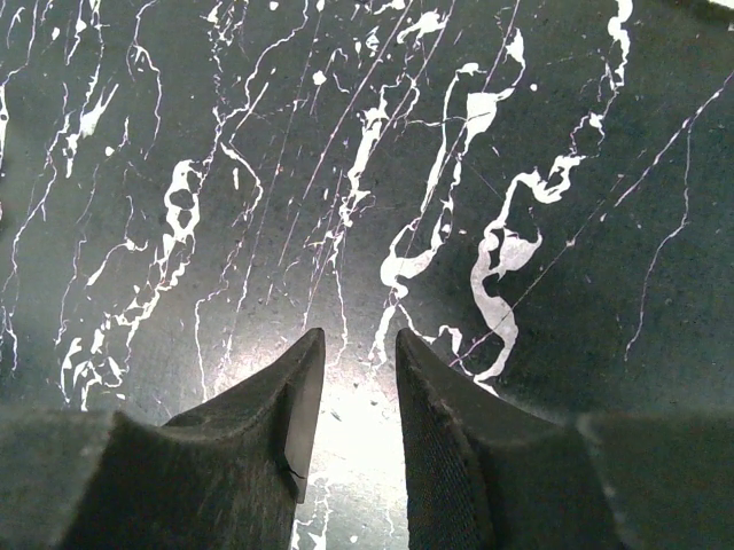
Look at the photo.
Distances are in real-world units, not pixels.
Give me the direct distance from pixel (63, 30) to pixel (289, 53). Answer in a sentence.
Going straight from pixel (63, 30) to pixel (289, 53) covers 16.3 cm.
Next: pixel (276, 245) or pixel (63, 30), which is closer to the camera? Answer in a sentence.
Of pixel (276, 245) and pixel (63, 30), the shallower in depth is pixel (276, 245).
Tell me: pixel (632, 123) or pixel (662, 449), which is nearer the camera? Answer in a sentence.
Looking at pixel (632, 123) and pixel (662, 449), the camera sits closer to pixel (662, 449).
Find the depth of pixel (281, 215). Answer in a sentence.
The z-distance from the camera to pixel (281, 215) is 22.2 cm.
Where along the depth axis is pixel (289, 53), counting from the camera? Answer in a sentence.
In this image, the depth of pixel (289, 53) is roughly 22.2 cm.
